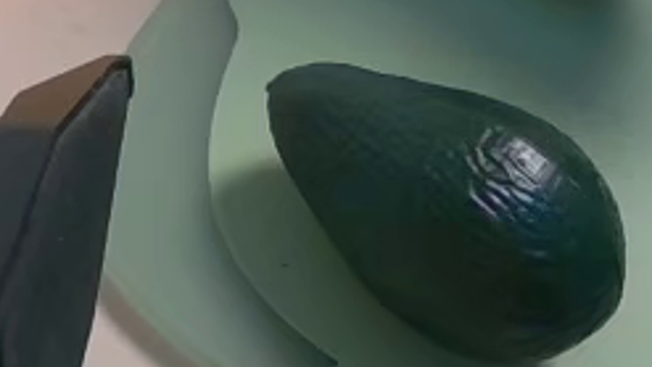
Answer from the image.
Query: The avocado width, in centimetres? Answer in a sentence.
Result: To fit around the avocado, the fingers should spread 5.3 centimeters.
